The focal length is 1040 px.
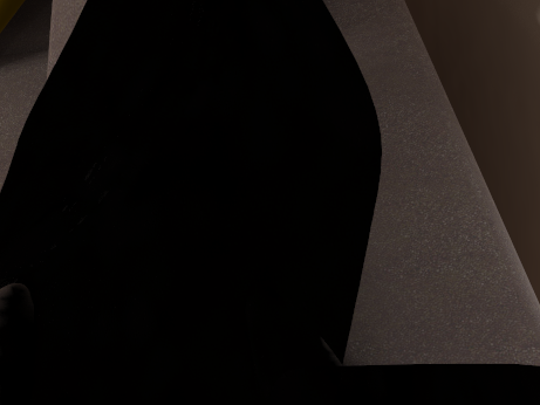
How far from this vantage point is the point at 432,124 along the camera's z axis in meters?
1.07

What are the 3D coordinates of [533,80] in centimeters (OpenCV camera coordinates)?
(36, -17, 142)

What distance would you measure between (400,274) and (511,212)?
720mm

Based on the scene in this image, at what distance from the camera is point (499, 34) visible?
1.53 m

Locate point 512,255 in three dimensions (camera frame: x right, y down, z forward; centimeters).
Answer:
(22, 5, 95)

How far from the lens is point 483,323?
888 millimetres

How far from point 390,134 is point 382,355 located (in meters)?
0.27

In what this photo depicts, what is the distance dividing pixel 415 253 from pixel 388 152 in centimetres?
13

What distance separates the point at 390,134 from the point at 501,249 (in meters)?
0.18

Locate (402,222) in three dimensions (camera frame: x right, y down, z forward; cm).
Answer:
(12, 2, 97)

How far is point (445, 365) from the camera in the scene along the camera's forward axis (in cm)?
134

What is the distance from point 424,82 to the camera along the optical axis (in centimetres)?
111

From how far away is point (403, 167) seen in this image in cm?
102

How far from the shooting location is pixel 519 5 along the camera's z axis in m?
1.43

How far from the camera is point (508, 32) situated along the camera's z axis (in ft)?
4.89

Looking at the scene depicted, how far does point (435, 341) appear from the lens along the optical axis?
2.88ft
